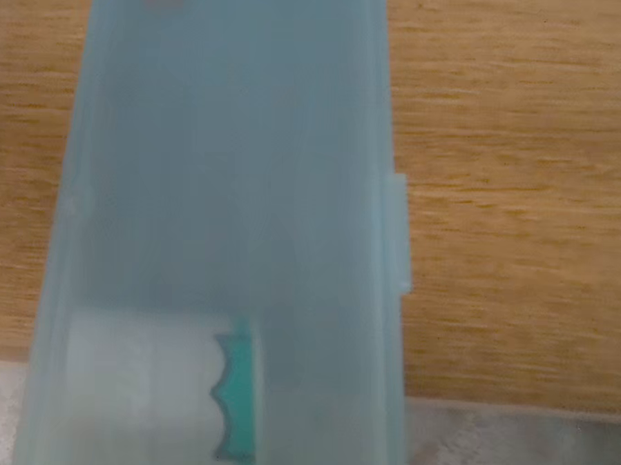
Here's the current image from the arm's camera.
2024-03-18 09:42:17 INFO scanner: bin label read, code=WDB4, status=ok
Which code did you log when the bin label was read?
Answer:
WDB4
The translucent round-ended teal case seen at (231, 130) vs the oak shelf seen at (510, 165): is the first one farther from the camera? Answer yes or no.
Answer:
No
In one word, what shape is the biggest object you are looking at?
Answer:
Rectangular
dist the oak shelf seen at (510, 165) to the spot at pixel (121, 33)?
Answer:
approx 107 mm
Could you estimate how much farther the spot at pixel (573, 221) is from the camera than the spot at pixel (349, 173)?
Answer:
The spot at pixel (573, 221) sits 21 mm further back.
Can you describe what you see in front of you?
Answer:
A translucent blue-teal plastic case lies on a wooden surface, with something pale with a green wavy-edged part showing through it.
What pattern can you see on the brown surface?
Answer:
Horizontal wood grain
